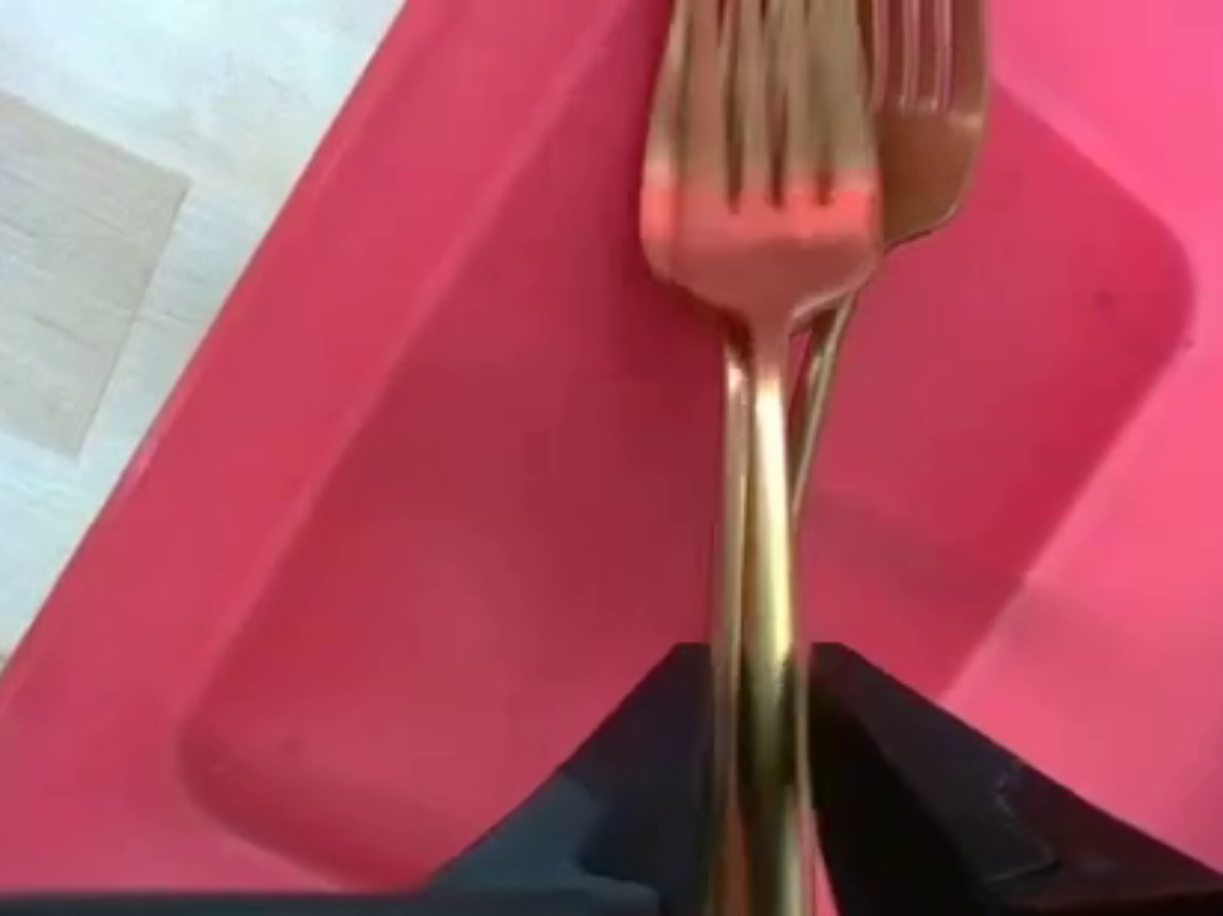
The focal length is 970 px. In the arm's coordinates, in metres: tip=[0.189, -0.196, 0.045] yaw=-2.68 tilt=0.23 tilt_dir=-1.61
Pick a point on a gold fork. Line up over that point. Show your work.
Gold fork: pixel (754, 444)
Where the gripper would land: (774, 684)
Offset right in the image ~ -0.001 m
Offset up in the image ~ 0.027 m
Image right, in the arm's axes = (cos(yaw), sin(yaw)) = (cos(-2.68), sin(-2.68)) = (-0.895, -0.445)
Image up, in the arm's axes = (-sin(yaw), cos(yaw)) = (0.445, -0.895)
Move = offset right * image right + offset up * image up = -0.001 * (-0.895, -0.445) + 0.027 * (0.445, -0.895) = (0.013, -0.024) m
Goal = tip + move = (0.189, -0.196) + (0.013, -0.024) = (0.202, -0.220) m
Length of the move = sqrt(0.013**2 + (-0.024)**2) = 0.027 m
Lined up before the move (within 0.02 m)? 0.027 >= 0.02, so no
